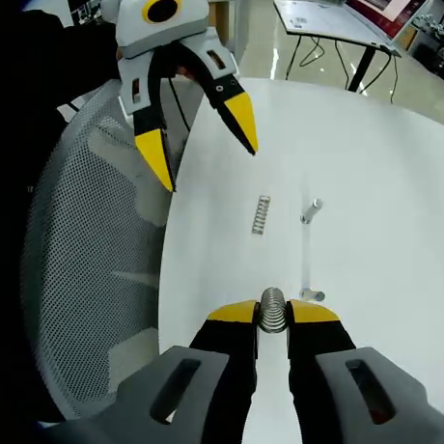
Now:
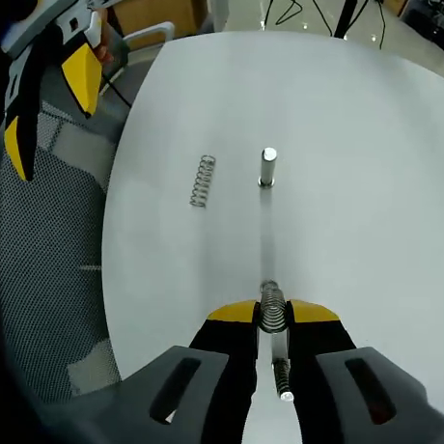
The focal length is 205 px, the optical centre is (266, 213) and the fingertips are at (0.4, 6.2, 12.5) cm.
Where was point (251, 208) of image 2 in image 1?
[294, 238]
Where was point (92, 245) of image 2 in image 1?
[149, 253]
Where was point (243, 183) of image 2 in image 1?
[290, 219]
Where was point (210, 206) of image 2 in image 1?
[265, 234]
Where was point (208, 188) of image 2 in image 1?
[264, 220]
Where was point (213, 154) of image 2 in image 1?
[269, 194]
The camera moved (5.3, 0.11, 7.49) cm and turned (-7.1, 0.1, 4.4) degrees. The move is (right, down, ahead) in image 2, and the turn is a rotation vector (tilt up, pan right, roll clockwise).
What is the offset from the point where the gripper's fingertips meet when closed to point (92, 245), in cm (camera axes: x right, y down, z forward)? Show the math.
Same point in image 1: (149, 253)
Lens distortion: too large to triangulate
Depth ≈ 18.5 cm
Right of the camera ≈ -21.9 cm
Down from the camera ≈ 4.0 cm
Offset = (right, down, depth) - fingertips = (-21.9, 4.0, 18.5) - (0.4, 6.2, 12.5) = (-22.3, -2.2, 6.0) cm
Between the fingers? no
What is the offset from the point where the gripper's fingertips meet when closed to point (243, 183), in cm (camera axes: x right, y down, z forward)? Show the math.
Same point in image 1: (290, 219)
Lens distortion: small
With the camera's turn undone = (290, 219) rotated by (7.1, -0.1, -4.4) degrees = (289, 192)
Disparity in x = 289 - 243 = 46 px
Pixels from centre = 289 - 266 = 23 px
Depth = (focal length × move right - pixels from centre × move ahead) / disparity = (205 × 5.3 - 23 × 7.49) / 46 = (1086.5 - 172.27) / 46 = 914.23 / 46 = 19.9 cm
Right of the camera = (x - centre x) × depth / focal length = (243 - 266) × 19.9 / 205 = -2.2 cm
Down from the camera = (y - centre y) × depth / focal length = (183 - 213) × 19.9 / 205 = -2.9 cm
Offset = (right, down, depth) - fingertips = (-2.2, -2.9, 19.9) - (0.4, 6.2, 12.5) = (-2.6, -9.1, 7.4) cm
Between the fingers? no
